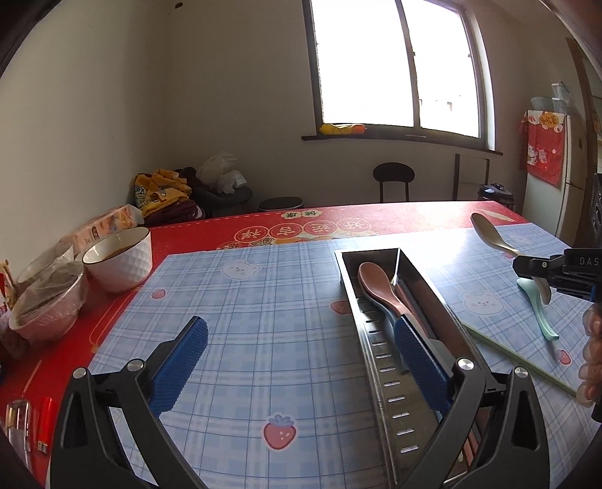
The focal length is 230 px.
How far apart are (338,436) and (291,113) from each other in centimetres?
131.6

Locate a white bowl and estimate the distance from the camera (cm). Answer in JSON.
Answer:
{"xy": [120, 260], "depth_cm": 28.0}

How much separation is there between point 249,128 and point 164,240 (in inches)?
35.01

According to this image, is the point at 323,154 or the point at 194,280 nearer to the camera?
the point at 194,280

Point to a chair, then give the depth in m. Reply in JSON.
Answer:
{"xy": [393, 177], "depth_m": 1.191}

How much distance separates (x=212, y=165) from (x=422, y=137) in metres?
1.218

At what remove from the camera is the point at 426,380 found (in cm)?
6.7

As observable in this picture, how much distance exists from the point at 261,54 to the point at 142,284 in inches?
51.34

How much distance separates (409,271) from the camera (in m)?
0.261

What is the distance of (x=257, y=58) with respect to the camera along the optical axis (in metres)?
0.949

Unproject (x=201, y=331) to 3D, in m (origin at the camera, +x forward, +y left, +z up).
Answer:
(0.099, 0.047, -0.039)

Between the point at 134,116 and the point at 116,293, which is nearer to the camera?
the point at 116,293

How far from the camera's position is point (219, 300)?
289 millimetres

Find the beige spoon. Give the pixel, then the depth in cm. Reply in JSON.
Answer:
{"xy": [485, 230], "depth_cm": 20.5}

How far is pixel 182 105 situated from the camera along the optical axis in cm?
101.8

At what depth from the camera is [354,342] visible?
211mm

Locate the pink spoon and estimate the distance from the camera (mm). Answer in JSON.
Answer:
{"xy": [376, 286], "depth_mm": 250}

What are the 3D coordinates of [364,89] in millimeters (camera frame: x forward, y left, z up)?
(1157, -412, 1009)

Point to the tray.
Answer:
(380, 361)

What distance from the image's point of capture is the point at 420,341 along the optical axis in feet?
0.260

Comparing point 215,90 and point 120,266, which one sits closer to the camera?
point 120,266

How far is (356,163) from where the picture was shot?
1.229 m
